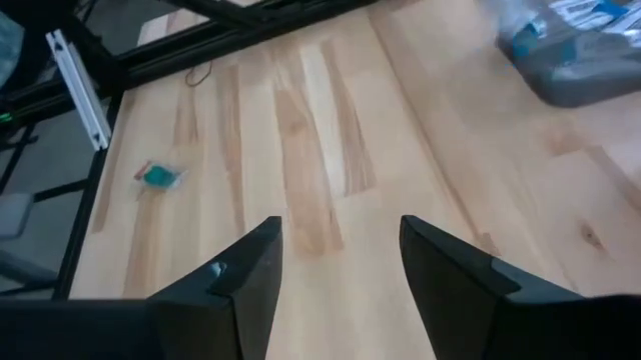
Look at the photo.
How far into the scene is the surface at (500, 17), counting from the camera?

35.3 cm

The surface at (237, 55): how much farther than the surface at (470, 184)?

18.8 cm

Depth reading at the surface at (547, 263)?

22.4 cm

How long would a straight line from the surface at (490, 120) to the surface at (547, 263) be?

13.2 cm

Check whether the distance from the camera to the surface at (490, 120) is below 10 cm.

Nope

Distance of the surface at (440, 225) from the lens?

25.7 cm

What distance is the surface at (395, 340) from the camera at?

22.4 cm

